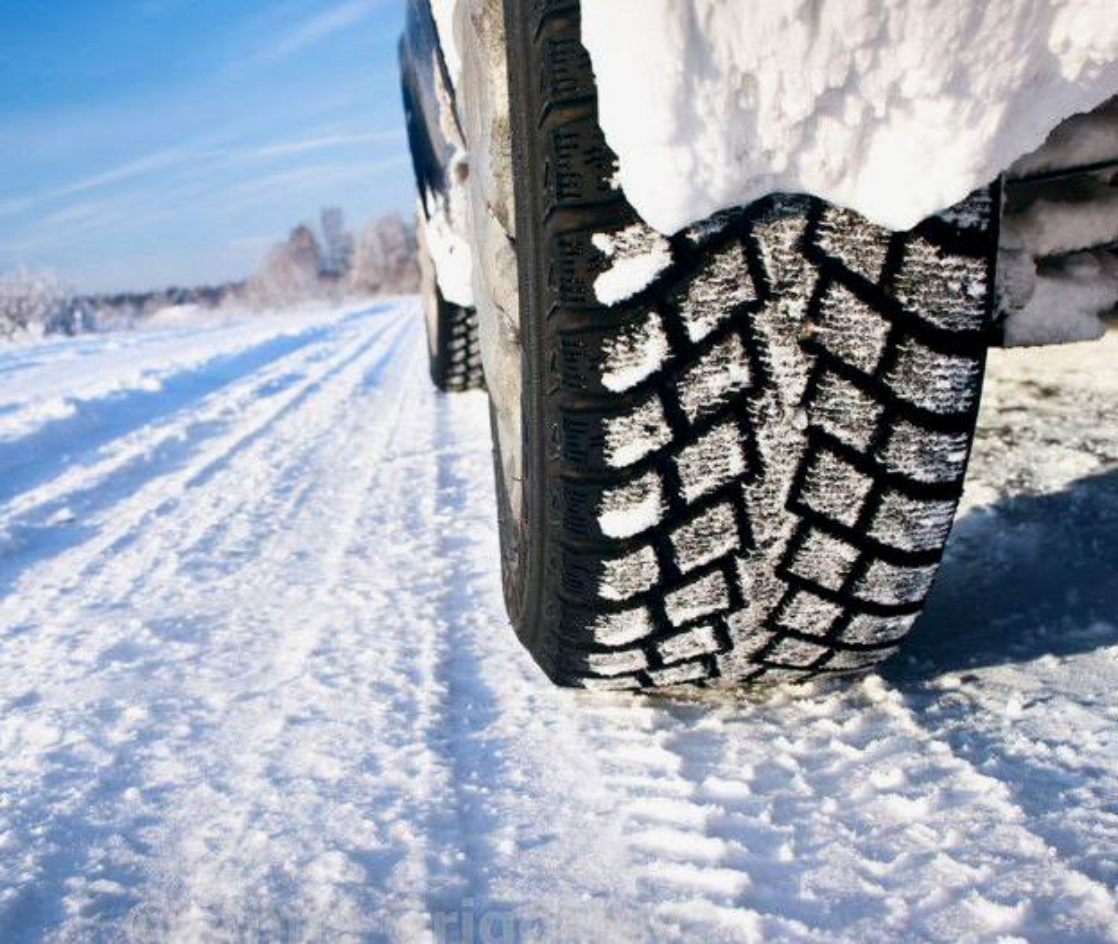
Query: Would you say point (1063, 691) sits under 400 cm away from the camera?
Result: Yes
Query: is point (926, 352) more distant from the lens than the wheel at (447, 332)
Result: No
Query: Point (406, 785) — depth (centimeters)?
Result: 169
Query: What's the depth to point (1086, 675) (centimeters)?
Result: 172
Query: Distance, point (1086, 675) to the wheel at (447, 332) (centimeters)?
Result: 216
